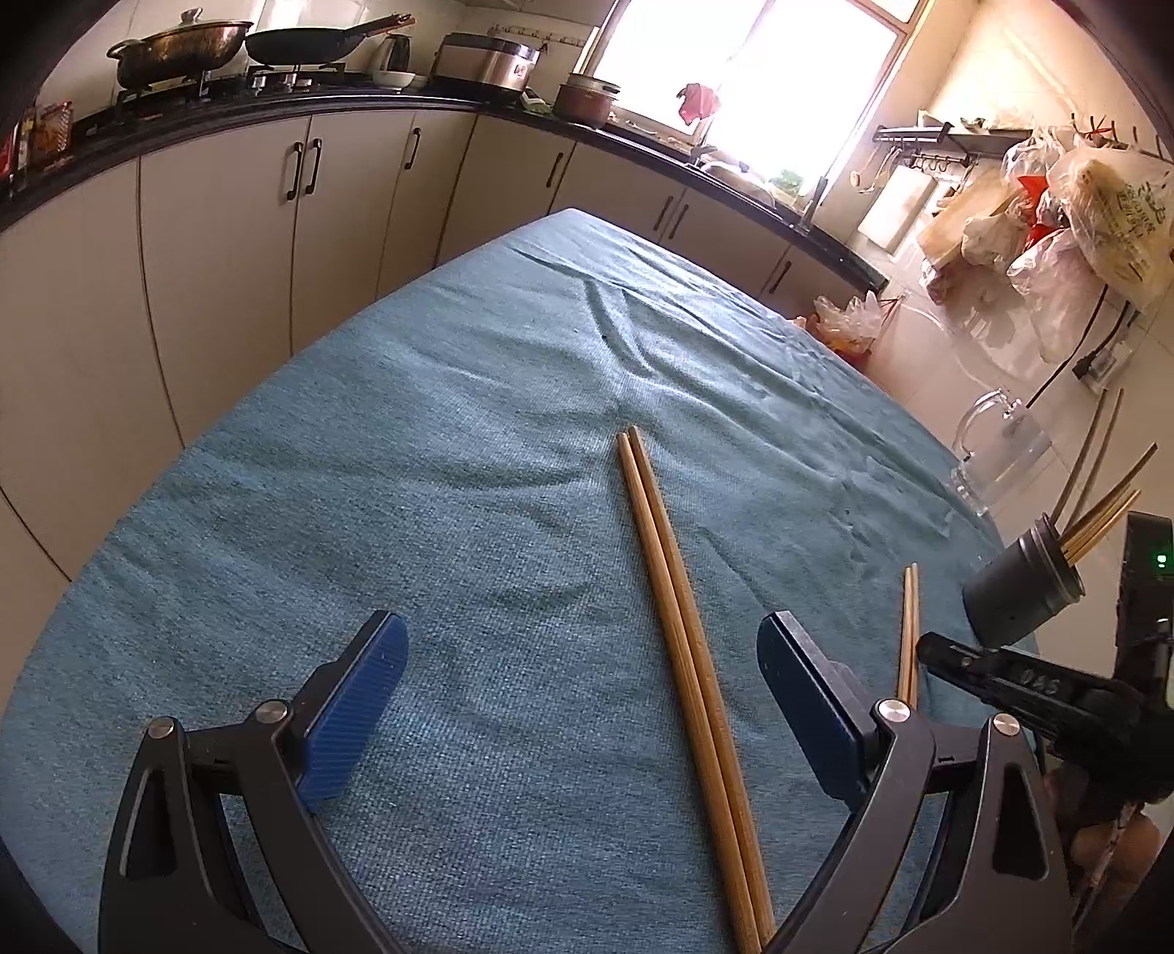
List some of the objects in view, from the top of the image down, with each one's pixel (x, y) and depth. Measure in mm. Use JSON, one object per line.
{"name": "white cutting board", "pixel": [899, 204], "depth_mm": 1053}
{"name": "clear plastic bag", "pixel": [861, 323], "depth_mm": 1032}
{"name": "wooden chopstick", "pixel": [723, 833], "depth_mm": 103}

